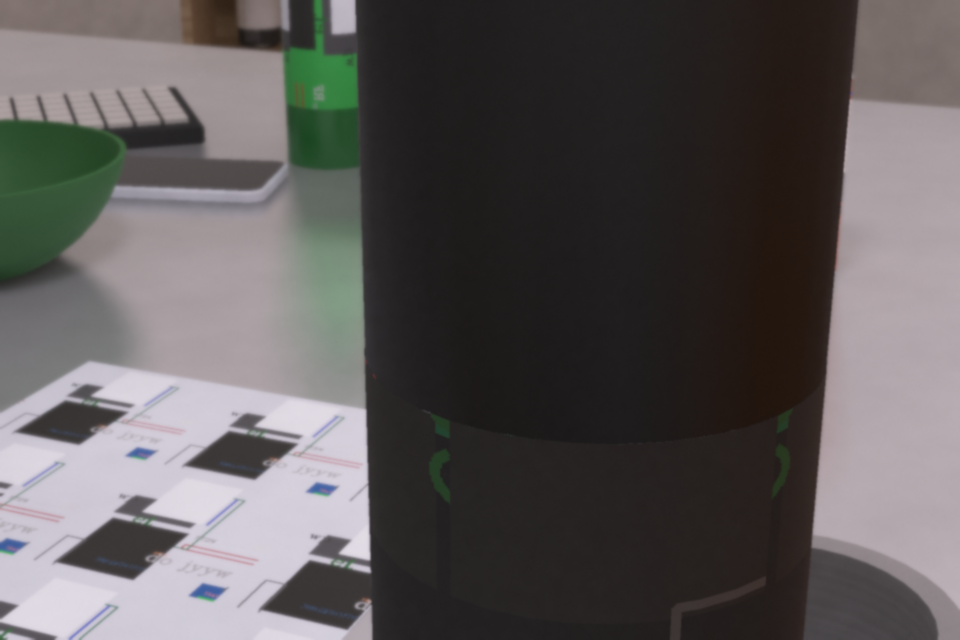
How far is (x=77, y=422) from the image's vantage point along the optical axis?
2.078 ft

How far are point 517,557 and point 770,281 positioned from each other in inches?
2.52

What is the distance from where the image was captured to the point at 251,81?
1.256 metres

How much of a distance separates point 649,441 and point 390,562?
0.062 meters

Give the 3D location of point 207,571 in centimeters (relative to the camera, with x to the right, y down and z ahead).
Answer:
(-9.2, 8.5, 52.1)

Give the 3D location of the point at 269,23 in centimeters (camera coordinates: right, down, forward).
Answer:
(-34.2, -48.2, 250.3)

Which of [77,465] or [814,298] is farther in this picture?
[77,465]

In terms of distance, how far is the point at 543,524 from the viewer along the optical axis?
262 millimetres

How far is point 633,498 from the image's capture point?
25.9cm

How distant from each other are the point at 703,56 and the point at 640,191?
0.89 inches

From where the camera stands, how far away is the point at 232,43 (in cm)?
255.9

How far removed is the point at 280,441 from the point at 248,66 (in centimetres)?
75.4

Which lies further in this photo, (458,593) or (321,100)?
(321,100)

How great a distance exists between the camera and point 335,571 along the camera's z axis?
521mm

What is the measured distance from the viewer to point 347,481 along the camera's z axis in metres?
0.584

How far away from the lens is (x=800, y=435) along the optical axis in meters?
0.274
